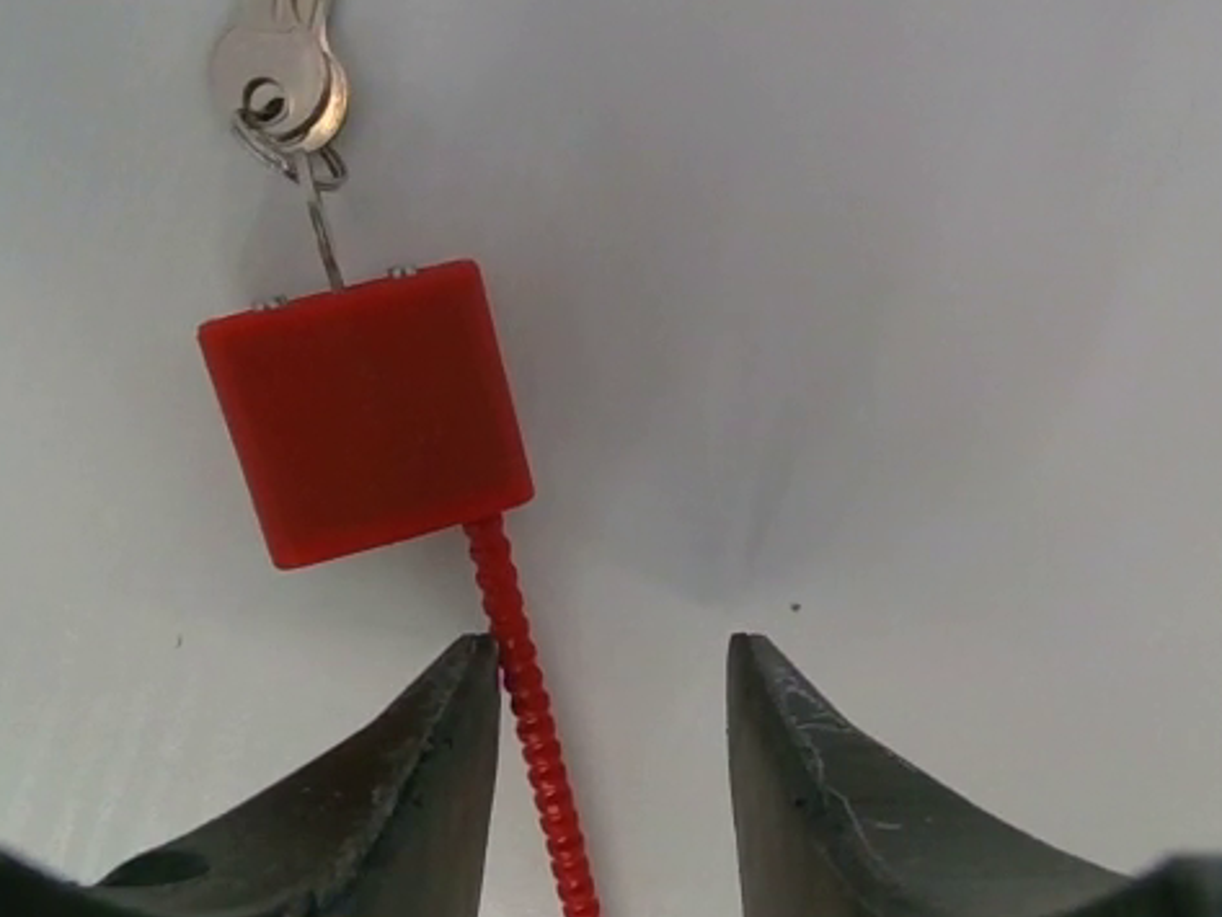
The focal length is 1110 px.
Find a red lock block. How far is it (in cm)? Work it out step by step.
Pixel: (357, 378)
Edge pixels: (235, 449), (505, 379)
Span in pixels = √((505 - 235)² + (449 - 379)²) = 279 px
Real span ≈ 3.3 cm
Depth = focal length × real span / span in pixels = 1110 × 3.3 / 279 = 13.1 cm
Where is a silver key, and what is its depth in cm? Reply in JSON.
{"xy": [280, 94], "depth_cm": 13.7}
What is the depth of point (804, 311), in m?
0.153
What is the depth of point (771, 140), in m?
0.148
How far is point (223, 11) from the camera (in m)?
0.135
